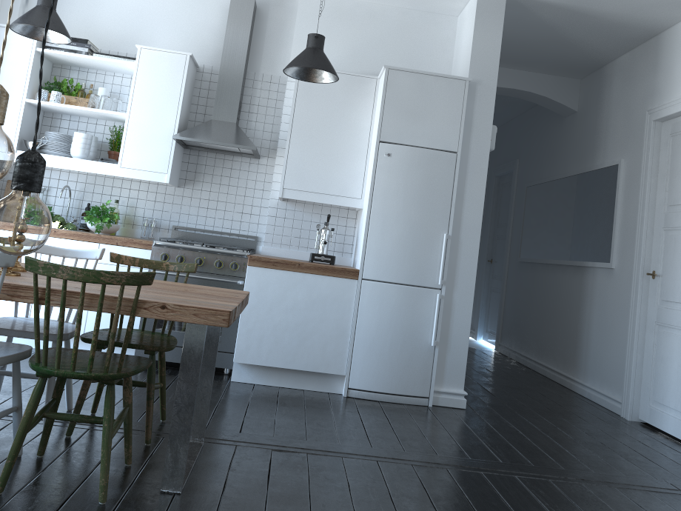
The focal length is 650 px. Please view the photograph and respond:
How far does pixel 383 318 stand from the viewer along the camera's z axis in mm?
4646

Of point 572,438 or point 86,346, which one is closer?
point 572,438

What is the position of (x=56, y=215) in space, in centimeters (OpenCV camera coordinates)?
(-215, -30, 498)

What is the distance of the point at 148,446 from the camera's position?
10.2ft

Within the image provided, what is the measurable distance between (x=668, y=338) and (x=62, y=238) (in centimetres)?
449

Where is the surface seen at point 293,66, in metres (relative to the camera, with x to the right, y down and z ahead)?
(-0.31, -1.23, 4.16)

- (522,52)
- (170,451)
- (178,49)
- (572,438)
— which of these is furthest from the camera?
(522,52)

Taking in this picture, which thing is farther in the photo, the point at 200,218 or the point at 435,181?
the point at 200,218

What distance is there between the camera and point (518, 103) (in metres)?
7.95

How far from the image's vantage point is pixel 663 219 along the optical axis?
500 centimetres

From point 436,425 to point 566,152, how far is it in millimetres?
3865

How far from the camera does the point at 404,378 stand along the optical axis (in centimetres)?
466

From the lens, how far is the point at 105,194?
5345 mm

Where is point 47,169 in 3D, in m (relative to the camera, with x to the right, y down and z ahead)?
(-2.39, -0.70, 5.31)

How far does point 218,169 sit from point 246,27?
1196 mm

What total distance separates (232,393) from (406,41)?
3131 millimetres

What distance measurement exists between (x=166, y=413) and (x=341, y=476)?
1.14 m

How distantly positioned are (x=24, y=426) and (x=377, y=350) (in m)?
2.61

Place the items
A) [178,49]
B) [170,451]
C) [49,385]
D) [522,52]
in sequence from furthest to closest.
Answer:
[522,52] → [178,49] → [49,385] → [170,451]

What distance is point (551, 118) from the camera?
291 inches

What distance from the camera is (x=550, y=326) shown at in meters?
6.86

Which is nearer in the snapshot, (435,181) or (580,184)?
(435,181)

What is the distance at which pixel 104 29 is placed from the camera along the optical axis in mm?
5318
